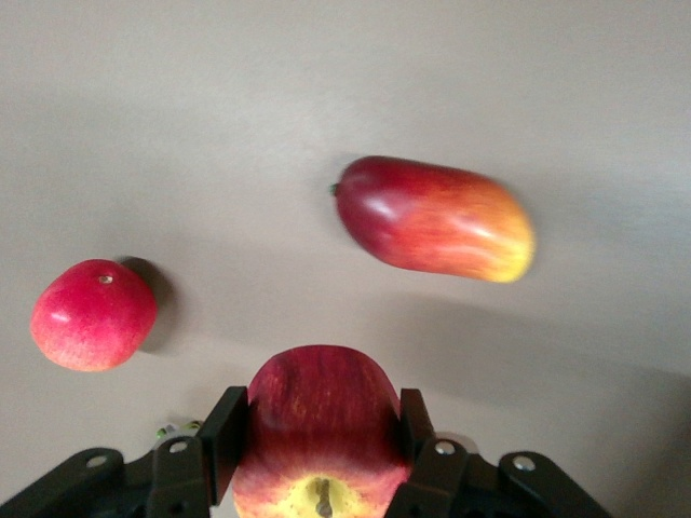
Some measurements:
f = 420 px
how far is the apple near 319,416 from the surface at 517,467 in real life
Roughly 6.1 centimeters
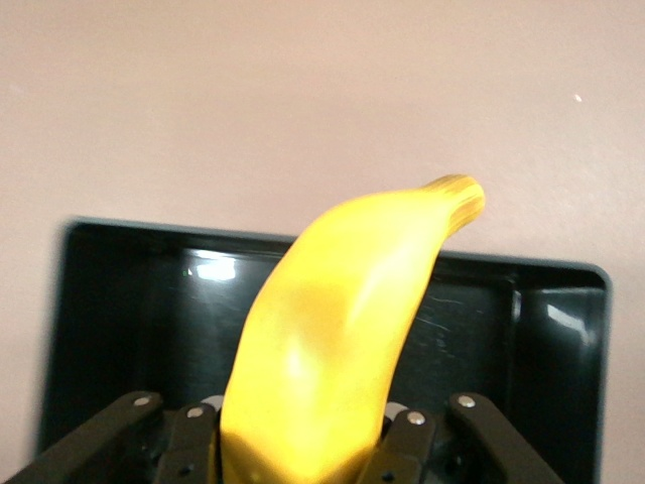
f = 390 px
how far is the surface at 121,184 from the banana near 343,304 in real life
Roughly 30.6 centimeters
